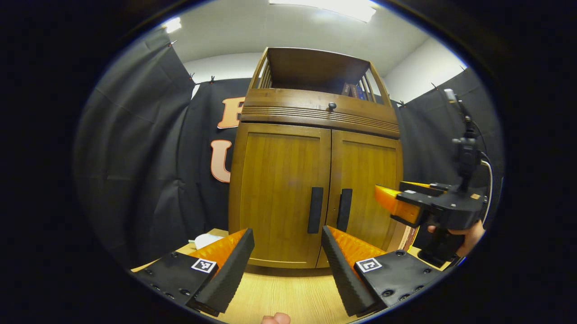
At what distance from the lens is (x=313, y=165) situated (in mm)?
398

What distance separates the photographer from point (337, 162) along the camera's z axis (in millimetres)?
400

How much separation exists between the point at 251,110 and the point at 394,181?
0.54m

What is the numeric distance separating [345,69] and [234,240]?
0.95m

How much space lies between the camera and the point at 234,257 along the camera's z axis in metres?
0.08

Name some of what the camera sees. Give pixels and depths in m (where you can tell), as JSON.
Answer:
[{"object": "brown wooden shoe cabinet", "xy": [279, 180], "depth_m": 0.393}, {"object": "black knob", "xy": [332, 106], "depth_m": 0.397}, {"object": "wooden table", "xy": [288, 292]}]

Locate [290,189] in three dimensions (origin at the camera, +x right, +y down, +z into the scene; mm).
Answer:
(8, 78, 391)

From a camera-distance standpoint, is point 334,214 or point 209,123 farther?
point 209,123

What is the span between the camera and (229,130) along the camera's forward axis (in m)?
0.92

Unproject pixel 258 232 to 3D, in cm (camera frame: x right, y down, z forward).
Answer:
(-8.7, 22.9, 37.7)

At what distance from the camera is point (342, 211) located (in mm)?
353

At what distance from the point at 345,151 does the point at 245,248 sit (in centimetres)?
38.4

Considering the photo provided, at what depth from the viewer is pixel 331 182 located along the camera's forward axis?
1.294 ft

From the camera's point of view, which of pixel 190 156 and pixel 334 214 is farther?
pixel 190 156

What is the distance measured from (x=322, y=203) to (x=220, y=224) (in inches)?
35.50

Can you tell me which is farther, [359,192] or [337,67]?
[337,67]

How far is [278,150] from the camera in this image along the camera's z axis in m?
0.40

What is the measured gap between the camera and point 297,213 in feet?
1.26
